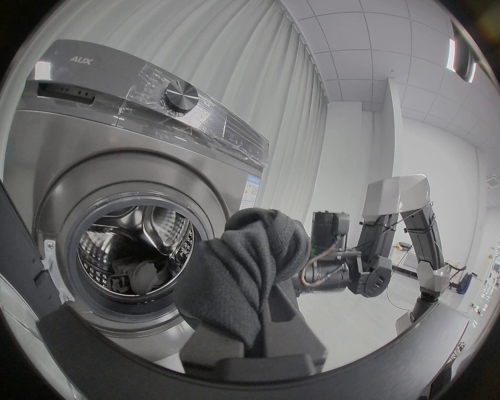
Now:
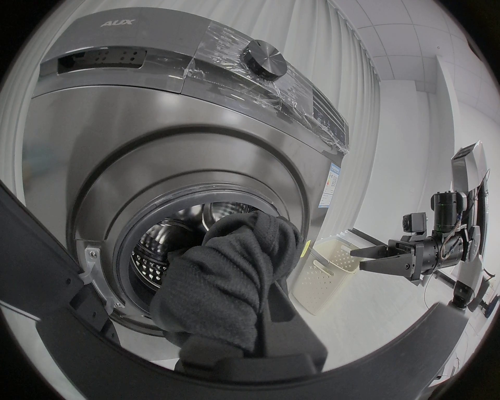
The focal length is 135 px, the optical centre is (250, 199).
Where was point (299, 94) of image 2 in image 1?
[212, 121]
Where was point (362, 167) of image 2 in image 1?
[305, 179]
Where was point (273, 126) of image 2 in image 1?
[183, 147]
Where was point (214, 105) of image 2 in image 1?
[138, 134]
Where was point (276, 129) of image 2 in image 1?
[186, 149]
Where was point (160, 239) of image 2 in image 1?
[105, 249]
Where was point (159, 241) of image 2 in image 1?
[105, 251]
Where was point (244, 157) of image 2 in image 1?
[162, 171]
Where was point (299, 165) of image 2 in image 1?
[212, 177]
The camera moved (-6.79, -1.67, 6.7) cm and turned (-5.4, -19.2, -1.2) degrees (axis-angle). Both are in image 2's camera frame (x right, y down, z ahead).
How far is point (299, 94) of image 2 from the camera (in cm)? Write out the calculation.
In image 1: (212, 121)
Lens distortion: too large to triangulate
Depth: about 16.6 cm
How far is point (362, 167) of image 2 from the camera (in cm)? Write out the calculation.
In image 1: (305, 179)
Lens distortion: too large to triangulate
Depth: about 140.6 cm
